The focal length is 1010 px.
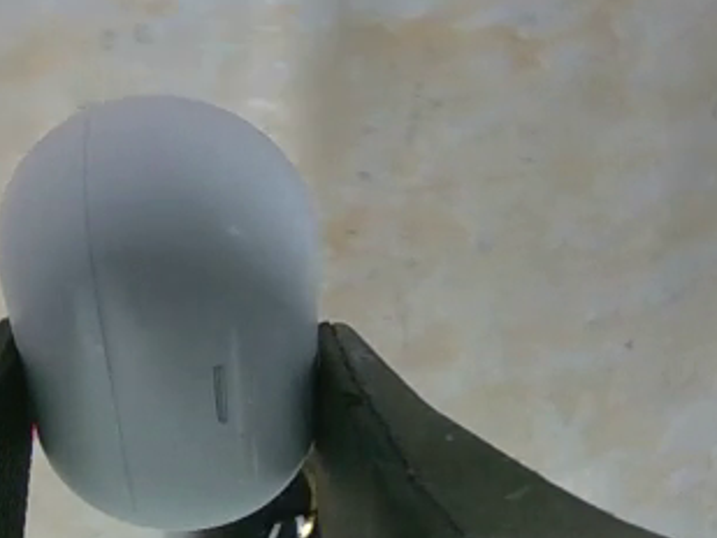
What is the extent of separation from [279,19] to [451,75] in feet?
0.153

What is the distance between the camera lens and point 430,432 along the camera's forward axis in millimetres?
108

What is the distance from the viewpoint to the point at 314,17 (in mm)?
222

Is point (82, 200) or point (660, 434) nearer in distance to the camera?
point (82, 200)

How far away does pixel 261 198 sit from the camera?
0.393 ft

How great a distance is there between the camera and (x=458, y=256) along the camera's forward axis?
0.271 metres

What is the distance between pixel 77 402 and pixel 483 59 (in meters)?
0.151

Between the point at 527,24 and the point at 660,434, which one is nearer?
the point at 527,24

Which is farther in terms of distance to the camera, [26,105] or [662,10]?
[662,10]

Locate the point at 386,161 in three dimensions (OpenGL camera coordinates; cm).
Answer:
(0.6, 2.6, -24.8)

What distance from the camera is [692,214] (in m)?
0.296

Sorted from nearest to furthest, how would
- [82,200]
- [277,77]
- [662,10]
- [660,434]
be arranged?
[82,200]
[277,77]
[662,10]
[660,434]

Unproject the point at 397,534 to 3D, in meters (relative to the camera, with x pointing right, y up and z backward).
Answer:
(0.003, -0.024, -0.095)

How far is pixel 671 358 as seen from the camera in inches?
12.67

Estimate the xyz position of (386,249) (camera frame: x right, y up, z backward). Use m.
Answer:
(0.006, 0.005, -0.261)

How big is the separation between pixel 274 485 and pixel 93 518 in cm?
14.5

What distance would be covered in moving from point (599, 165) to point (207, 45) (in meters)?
0.113

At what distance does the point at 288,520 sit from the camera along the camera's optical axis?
266 millimetres

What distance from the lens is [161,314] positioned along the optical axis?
0.384ft

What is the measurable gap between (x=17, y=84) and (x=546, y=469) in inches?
7.99

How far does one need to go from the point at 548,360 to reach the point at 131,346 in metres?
0.201

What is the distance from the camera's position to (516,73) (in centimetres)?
25.0

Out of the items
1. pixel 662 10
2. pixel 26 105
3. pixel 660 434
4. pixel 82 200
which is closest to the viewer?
pixel 82 200
